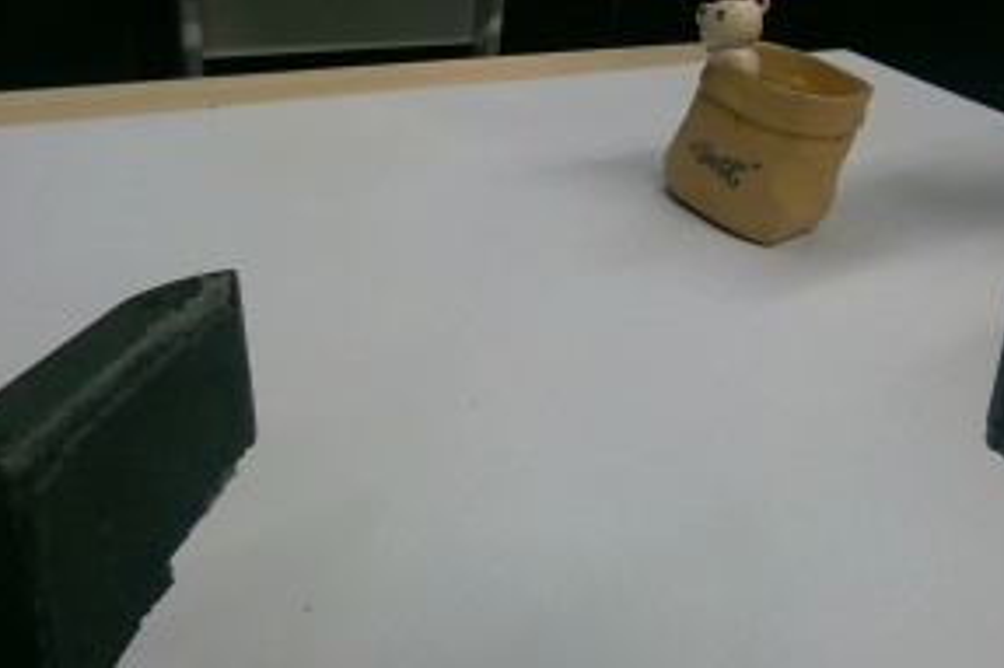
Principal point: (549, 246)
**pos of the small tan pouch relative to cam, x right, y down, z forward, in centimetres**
9.4, -4.3, 34.4

